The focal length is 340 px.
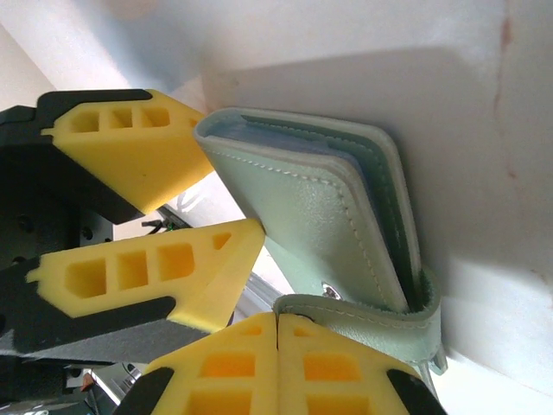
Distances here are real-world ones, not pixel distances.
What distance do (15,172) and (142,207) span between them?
51mm

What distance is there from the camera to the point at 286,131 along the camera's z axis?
93 millimetres

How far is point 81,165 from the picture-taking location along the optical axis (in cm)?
12.6

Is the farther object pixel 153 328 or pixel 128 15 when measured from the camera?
pixel 128 15

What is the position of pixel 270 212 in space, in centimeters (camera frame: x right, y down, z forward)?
(-0.1, 0.1, 10.2)

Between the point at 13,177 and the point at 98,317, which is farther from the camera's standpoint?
the point at 13,177

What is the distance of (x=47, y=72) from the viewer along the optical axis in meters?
0.512

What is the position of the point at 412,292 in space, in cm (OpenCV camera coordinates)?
(3.5, 2.2, 8.7)

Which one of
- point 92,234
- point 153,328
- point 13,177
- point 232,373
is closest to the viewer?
point 232,373

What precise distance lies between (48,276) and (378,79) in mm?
97

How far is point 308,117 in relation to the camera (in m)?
0.085

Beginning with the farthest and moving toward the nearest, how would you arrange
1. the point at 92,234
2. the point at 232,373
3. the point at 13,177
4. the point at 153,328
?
1. the point at 92,234
2. the point at 13,177
3. the point at 153,328
4. the point at 232,373

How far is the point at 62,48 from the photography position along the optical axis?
0.287 m

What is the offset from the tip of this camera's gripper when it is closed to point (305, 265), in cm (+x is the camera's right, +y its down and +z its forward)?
(0.9, -1.4, 1.9)

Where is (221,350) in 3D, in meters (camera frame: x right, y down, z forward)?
(-0.011, 0.030, 0.071)

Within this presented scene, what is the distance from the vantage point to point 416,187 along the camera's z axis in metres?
0.075

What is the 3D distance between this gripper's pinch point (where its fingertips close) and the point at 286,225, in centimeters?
2.9

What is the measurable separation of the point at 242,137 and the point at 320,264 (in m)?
0.044

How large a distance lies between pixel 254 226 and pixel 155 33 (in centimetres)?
7.9

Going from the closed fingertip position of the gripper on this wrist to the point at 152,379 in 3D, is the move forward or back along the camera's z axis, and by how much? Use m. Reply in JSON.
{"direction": "back", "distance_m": 0.034}

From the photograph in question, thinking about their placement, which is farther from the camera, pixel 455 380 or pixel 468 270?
pixel 455 380

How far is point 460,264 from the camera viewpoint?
0.082 m

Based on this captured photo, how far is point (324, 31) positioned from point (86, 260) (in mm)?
86

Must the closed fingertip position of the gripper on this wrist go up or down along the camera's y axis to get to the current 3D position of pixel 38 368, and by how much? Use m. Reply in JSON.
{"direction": "down", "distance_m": 0.019}

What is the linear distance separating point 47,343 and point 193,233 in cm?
4.6

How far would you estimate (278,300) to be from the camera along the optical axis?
0.309 ft

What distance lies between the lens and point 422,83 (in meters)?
0.057
